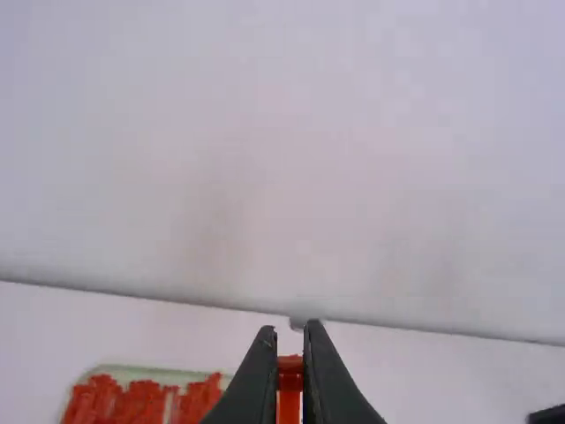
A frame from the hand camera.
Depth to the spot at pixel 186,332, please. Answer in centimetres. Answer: 52.8
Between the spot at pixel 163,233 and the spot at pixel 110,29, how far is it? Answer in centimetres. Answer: 27.4
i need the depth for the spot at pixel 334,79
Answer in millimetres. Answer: 431
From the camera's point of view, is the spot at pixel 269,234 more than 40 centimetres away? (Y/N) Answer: Y
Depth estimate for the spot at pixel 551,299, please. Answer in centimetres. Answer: 71.1
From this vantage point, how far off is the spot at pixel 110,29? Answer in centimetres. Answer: 37.5
